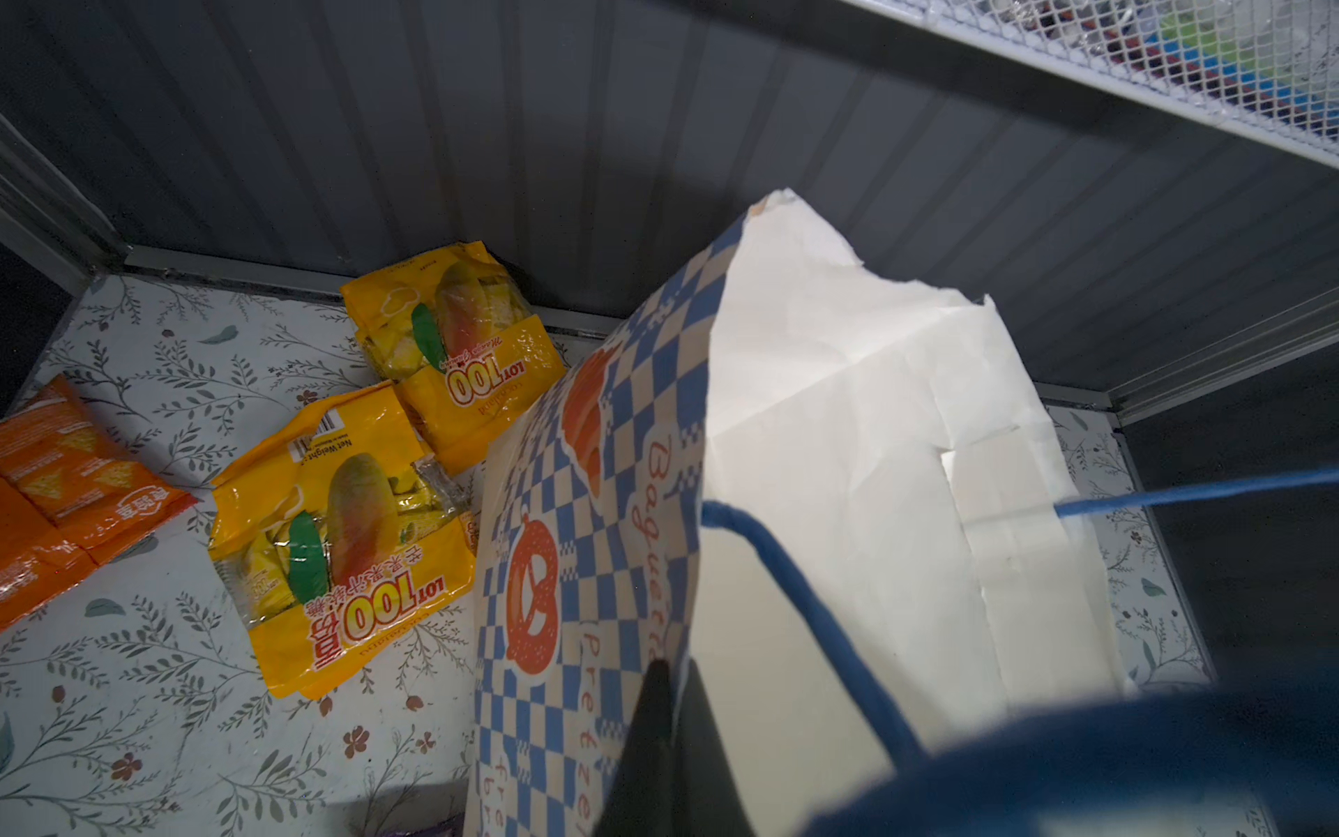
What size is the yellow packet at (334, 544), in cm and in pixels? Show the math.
Actual span ≈ 16.1 cm
Edge pixels: (265, 440), (396, 637)
Span in the image = √((396 - 265)² + (637 - 440)²) = 237 px
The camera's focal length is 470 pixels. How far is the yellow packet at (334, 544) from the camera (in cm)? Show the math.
Distance = focal length · actual span / span in the image = 470 · 16.1 / 237 = 31.9 cm
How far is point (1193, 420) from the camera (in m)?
0.603
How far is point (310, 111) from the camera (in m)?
0.332
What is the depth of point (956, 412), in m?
0.244
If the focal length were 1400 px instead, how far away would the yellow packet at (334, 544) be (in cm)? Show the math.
Distance = focal length · actual span / span in the image = 1400 · 16.1 / 237 = 95.1 cm
